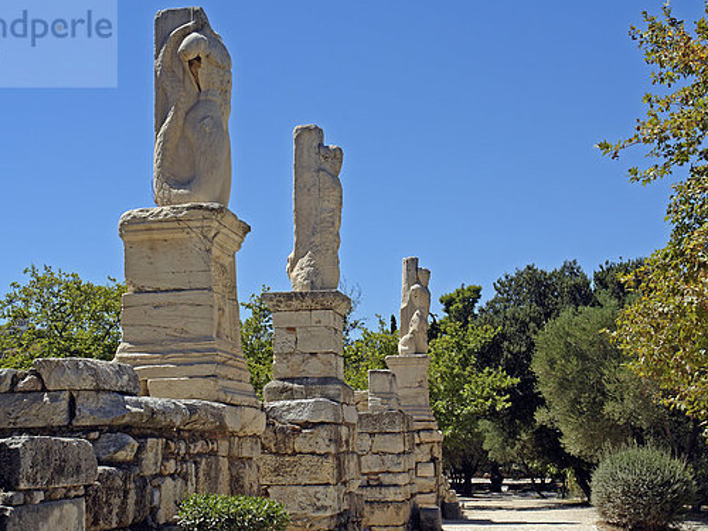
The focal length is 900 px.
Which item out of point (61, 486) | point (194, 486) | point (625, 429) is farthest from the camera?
point (625, 429)

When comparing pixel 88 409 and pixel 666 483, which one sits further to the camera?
pixel 666 483

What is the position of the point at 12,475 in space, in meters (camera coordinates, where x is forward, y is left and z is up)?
(3.33, 1.28, -0.79)

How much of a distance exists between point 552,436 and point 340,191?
20900 mm

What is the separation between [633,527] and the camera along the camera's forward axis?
1722cm

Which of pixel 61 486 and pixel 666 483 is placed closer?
pixel 61 486

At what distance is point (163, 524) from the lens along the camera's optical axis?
15.6ft

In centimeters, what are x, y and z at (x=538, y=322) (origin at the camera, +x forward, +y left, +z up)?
(3412, -698, -214)

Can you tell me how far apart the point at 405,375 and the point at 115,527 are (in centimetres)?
1380

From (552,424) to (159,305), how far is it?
22880 millimetres

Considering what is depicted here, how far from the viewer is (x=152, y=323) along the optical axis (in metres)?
6.23

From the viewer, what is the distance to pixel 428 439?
58.0 feet

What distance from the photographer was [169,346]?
6161 millimetres

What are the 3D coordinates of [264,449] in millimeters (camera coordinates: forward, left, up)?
(9008, 906, -1853)

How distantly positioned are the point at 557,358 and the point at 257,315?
8.73 m

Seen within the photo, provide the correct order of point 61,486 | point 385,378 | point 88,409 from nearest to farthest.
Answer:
point 61,486 → point 88,409 → point 385,378

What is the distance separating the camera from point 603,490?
56.8 feet

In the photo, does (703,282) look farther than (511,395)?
No

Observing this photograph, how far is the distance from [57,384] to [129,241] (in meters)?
2.02

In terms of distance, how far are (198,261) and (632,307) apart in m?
5.65

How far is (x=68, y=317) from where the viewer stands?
2226 cm

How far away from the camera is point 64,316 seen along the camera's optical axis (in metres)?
22.2

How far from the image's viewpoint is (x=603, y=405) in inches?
963
